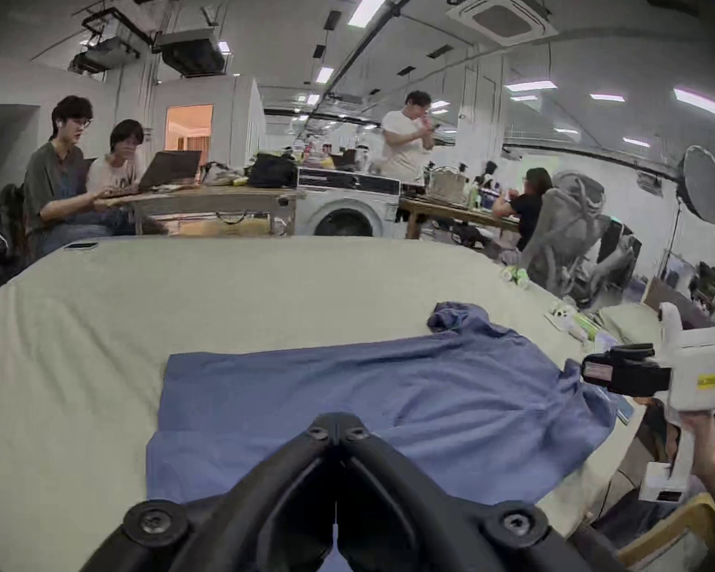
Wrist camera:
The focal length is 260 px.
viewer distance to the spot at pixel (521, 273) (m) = 0.926
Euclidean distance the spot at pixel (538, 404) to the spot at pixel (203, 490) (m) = 0.452
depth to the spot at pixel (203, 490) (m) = 0.156
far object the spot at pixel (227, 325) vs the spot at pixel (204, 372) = spot at pixel (227, 325)
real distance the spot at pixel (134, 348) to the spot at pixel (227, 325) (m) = 0.160
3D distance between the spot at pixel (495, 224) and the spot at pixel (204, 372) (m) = 1.900
